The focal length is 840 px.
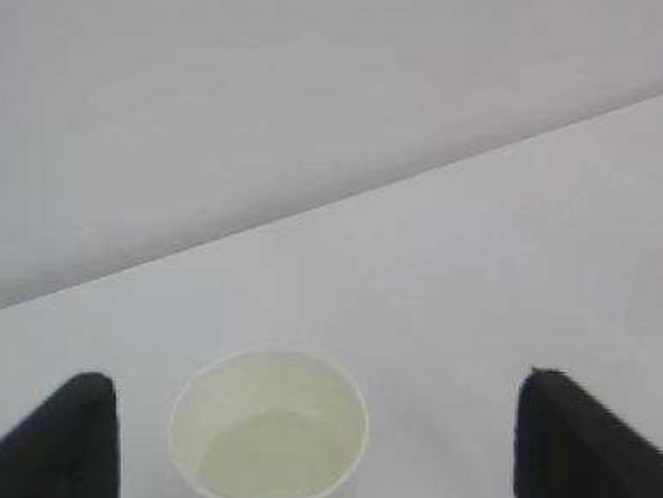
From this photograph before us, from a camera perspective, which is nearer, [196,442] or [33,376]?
[196,442]

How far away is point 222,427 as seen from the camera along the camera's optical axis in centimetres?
39.4

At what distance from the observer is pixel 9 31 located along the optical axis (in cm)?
49.5

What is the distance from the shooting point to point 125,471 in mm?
472

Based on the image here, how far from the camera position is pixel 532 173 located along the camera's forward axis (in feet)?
2.253

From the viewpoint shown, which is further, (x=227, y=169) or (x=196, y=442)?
(x=227, y=169)

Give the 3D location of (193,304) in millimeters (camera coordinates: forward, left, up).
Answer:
(579, 96, -38)

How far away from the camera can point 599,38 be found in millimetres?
723

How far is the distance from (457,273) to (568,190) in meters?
0.137

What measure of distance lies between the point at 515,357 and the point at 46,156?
333 millimetres

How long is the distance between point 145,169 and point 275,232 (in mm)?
109

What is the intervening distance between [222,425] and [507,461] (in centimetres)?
16.8

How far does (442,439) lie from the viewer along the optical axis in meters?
0.481

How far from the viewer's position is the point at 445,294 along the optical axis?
0.576 meters

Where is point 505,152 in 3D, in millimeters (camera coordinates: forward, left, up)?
(712, -147, 82)

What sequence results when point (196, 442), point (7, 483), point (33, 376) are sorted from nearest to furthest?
1. point (7, 483)
2. point (196, 442)
3. point (33, 376)

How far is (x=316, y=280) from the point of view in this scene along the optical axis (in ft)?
1.946

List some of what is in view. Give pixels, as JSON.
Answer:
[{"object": "paper cup", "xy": [270, 483]}]
